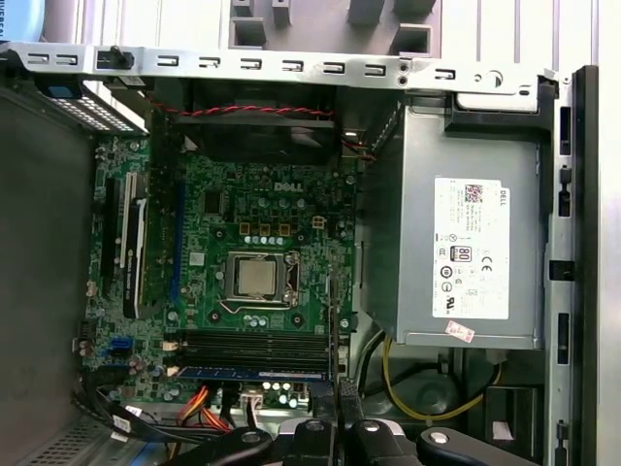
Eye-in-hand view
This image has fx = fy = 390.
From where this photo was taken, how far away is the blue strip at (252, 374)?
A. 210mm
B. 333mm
B
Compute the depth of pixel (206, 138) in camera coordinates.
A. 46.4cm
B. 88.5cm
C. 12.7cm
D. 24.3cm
D
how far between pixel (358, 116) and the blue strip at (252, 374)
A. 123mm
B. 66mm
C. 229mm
C
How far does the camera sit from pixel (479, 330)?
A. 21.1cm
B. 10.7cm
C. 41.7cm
A
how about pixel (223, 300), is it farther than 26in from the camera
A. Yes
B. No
B
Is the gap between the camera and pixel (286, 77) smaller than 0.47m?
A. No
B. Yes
B
